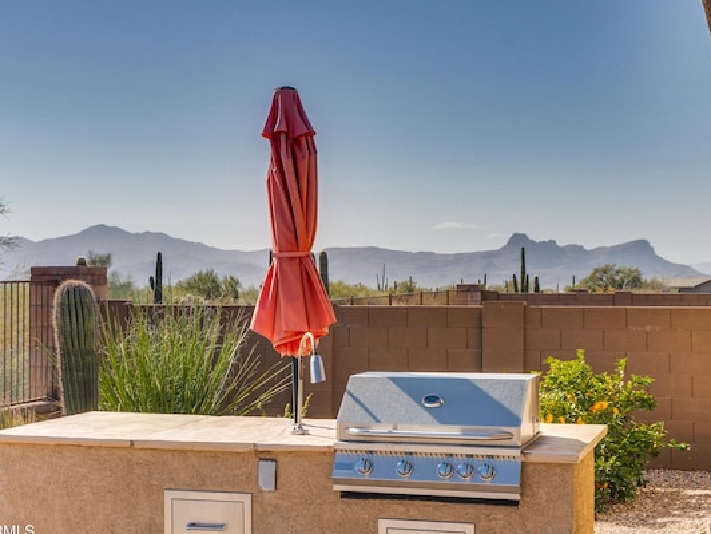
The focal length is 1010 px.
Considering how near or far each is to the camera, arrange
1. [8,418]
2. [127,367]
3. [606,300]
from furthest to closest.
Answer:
1. [606,300]
2. [8,418]
3. [127,367]

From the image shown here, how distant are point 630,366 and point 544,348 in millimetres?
780

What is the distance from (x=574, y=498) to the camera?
392 centimetres

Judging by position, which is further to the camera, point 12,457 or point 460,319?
point 460,319

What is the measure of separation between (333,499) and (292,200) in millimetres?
1443

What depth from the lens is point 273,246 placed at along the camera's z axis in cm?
495

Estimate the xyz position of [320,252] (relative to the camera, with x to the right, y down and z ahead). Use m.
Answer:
(-0.68, -0.28, 19.28)

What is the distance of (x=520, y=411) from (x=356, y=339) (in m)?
5.92

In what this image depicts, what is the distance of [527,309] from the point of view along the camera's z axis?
369 inches

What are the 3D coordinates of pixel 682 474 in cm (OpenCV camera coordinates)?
(284, 180, 872)

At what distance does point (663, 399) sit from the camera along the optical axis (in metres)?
8.98

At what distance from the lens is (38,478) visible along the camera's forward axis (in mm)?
4651

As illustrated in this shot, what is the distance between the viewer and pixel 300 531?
426 centimetres

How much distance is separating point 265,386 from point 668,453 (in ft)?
12.5

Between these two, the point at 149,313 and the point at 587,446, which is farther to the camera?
the point at 149,313

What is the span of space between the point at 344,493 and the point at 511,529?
0.70 meters

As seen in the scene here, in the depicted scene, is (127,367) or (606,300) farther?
(606,300)

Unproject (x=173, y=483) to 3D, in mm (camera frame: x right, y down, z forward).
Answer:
(-801, 950, 4432)

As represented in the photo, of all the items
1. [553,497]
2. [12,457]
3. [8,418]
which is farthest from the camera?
[8,418]

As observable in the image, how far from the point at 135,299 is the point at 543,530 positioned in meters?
7.90

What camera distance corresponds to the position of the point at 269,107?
16.2ft

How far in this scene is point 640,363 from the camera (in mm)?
9076

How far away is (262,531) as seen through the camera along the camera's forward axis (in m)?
4.31
